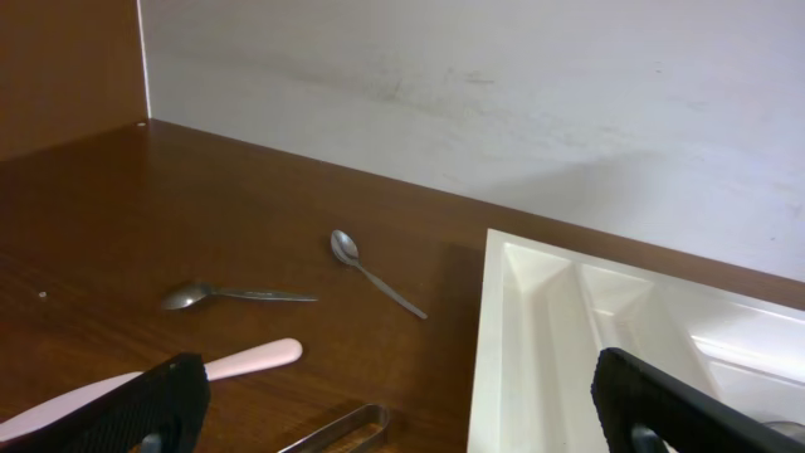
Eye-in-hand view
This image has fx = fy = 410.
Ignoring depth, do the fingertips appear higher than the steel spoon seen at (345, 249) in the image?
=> no
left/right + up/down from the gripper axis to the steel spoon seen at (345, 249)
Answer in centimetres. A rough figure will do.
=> 6 left, then 14 down
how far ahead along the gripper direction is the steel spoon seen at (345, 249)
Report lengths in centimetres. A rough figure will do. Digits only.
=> 31
